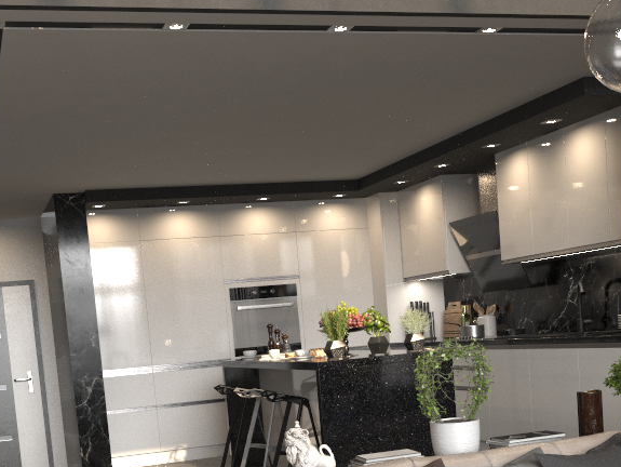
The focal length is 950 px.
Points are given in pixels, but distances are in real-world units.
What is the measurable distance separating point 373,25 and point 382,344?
7.14 ft

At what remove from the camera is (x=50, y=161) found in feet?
21.8

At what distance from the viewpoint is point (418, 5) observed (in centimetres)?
430

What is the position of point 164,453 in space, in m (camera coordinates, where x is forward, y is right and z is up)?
(8.37, -1.33, -1.98)

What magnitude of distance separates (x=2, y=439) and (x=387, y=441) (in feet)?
15.5

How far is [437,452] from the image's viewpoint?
13.2ft

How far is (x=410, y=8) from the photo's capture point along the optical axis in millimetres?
4283

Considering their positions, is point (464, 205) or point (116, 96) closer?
point (116, 96)

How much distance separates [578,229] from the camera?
6.54 m

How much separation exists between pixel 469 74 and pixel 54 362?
544 centimetres

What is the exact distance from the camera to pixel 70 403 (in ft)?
26.9

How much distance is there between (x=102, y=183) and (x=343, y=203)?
2.51 m

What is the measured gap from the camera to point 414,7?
4289mm

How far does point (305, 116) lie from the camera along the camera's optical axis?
605 centimetres

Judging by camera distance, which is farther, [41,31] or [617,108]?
[617,108]

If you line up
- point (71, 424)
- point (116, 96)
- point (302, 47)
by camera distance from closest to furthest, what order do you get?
point (302, 47) → point (116, 96) → point (71, 424)

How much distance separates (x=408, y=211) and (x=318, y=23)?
15.5 feet

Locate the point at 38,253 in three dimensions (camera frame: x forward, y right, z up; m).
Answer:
(9.24, -2.65, -0.19)

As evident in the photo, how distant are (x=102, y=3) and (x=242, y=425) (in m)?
3.93

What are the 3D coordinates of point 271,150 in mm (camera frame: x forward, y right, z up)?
(7057, -285, 576)

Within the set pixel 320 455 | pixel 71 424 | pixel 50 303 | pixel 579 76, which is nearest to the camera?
pixel 320 455

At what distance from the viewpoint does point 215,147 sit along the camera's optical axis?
674 cm

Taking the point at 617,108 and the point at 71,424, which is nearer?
the point at 617,108
